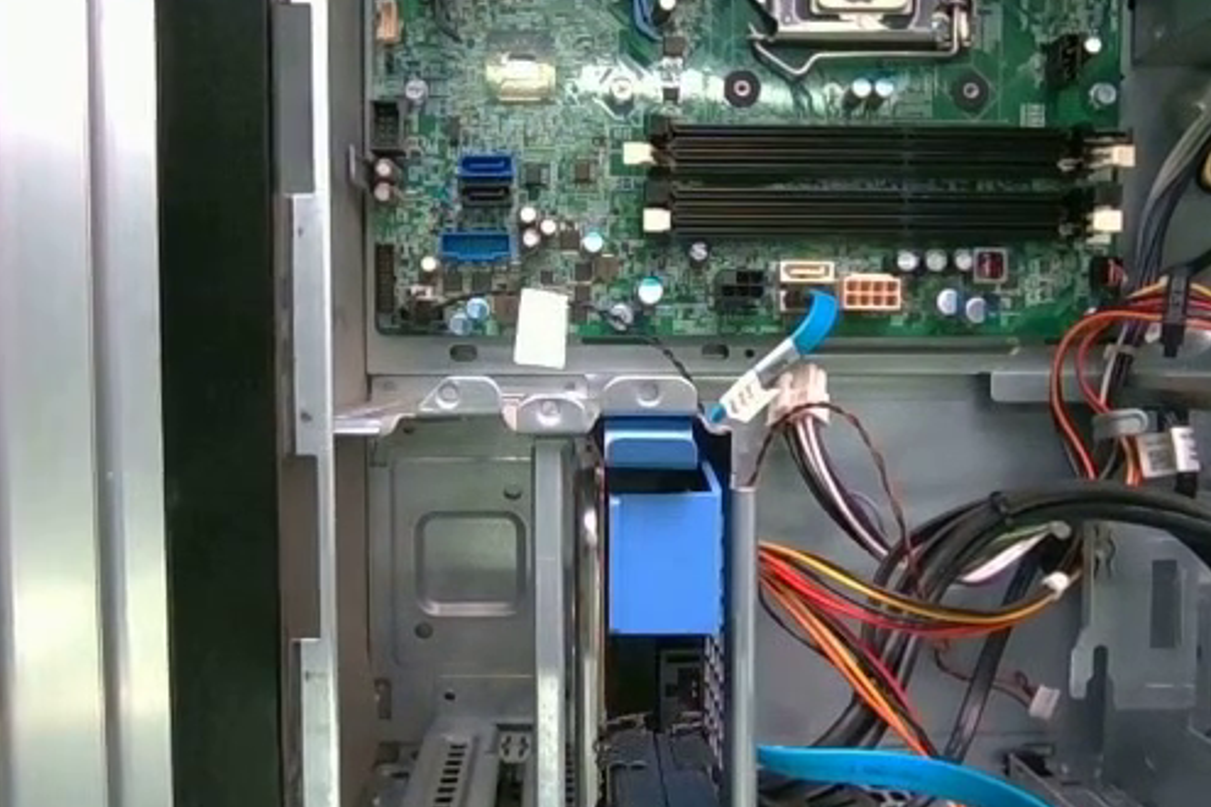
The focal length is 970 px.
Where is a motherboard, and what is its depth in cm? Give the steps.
Pixel: (713, 64)
Endpoints: (370, 74), (1119, 74)
Size in the image = 1119 - 370 = 749 px
Actual size ≈ 24.5 cm
Depth = focal length · actual size / size in the image = 970 · 24.5 / 749 = 31.7 cm
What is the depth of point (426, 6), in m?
0.31
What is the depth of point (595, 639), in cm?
18.3
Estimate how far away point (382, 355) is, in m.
0.32
